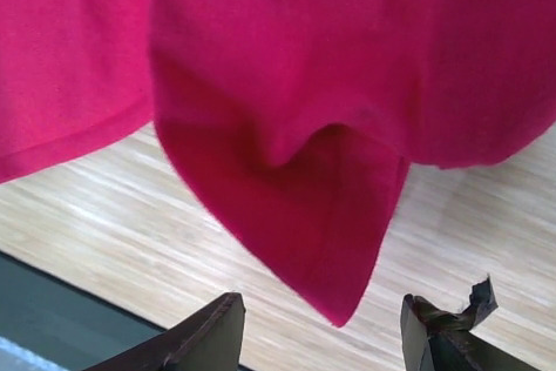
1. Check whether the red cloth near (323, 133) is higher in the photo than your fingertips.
yes
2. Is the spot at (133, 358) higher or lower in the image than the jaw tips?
lower
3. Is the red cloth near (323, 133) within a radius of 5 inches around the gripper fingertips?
yes
